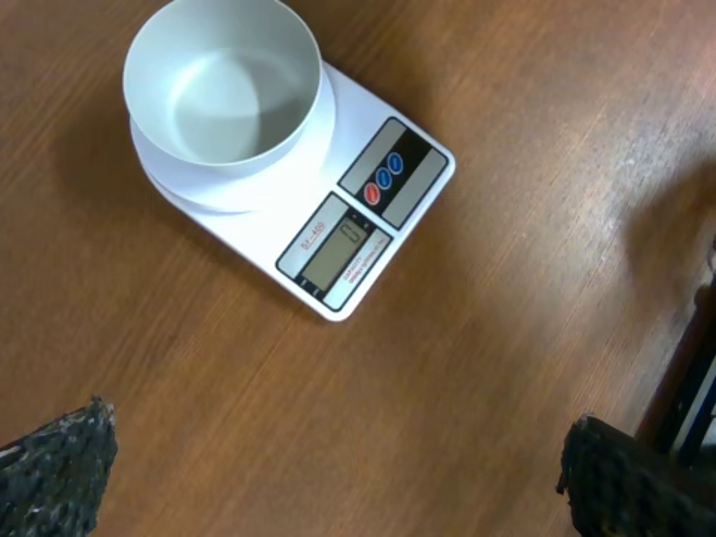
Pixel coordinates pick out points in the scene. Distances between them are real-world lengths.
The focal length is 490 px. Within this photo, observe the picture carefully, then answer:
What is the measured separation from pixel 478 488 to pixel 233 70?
0.334m

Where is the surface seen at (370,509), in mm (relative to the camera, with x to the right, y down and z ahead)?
(8, 161, 323)

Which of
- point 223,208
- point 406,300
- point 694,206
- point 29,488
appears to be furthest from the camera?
point 694,206

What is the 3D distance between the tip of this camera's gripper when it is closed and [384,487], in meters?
0.258

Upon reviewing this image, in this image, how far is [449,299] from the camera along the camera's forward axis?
354 mm

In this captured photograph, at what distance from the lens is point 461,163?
37.5 centimetres

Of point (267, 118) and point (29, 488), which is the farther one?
point (267, 118)

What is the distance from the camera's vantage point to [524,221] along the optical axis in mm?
368

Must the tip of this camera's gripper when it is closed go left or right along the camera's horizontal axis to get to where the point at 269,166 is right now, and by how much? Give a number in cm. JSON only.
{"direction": "left", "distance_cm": 5.6}

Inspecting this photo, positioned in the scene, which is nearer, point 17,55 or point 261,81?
point 261,81

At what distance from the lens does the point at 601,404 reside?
1.128 ft

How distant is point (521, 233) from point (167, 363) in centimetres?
27.4

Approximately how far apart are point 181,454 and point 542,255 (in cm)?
29.3

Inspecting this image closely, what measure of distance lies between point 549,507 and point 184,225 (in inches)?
12.79

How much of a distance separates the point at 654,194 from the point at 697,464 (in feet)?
0.641

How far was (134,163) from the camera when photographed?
1.199 ft

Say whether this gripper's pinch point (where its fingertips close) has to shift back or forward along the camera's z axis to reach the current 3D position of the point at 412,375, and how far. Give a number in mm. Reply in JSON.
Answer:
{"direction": "forward", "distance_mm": 247}

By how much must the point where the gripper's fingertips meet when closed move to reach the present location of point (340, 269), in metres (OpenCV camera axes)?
(-0.009, -0.033, 0.242)

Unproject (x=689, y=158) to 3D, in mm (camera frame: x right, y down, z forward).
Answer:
(262, -87, 385)

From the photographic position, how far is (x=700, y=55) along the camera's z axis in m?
0.404

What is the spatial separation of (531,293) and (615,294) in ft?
0.206

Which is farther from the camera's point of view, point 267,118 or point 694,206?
point 694,206

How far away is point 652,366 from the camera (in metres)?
0.351

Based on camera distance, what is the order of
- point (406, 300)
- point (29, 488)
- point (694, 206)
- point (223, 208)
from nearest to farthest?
point (29, 488) → point (223, 208) → point (406, 300) → point (694, 206)

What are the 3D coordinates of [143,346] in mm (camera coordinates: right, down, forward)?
(-151, 55, 338)

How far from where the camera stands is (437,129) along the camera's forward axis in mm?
380

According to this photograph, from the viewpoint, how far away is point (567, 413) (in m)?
0.341
